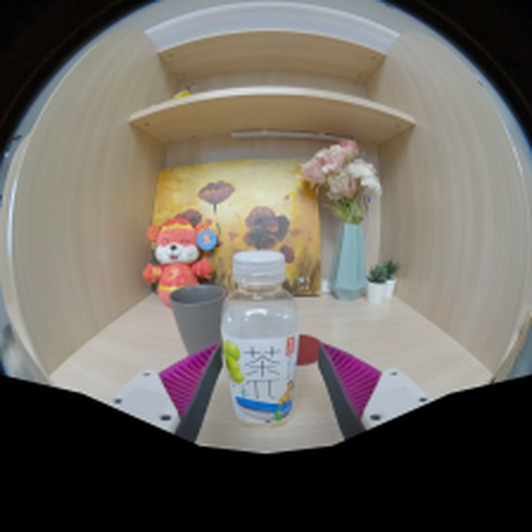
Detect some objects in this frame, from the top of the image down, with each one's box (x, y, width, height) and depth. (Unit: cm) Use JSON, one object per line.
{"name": "pink artificial flower", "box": [340, 140, 19, 19], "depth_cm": 41.4}
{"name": "pink artificial flower", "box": [316, 145, 31, 31], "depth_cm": 42.1}
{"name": "pink artificial flower", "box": [302, 157, 23, 26], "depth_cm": 45.7}
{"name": "yellow floral painting", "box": [152, 159, 169, 135], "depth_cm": 55.8}
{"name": "pink artificial flower", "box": [328, 173, 31, 27], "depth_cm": 46.7}
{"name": "red plush toy", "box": [142, 218, 69, 88], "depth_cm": 45.3}
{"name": "teal vase", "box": [330, 223, 38, 79], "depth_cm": 50.2}
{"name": "clear plastic bottle", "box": [221, 252, 78, 173], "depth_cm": 14.1}
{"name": "small potted plant", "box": [385, 261, 14, 38], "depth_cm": 51.7}
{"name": "small potted plant", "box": [366, 266, 21, 38], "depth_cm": 50.7}
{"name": "gray cup", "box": [169, 285, 57, 69], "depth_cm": 25.3}
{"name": "red round coaster", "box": [297, 335, 21, 31], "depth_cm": 30.9}

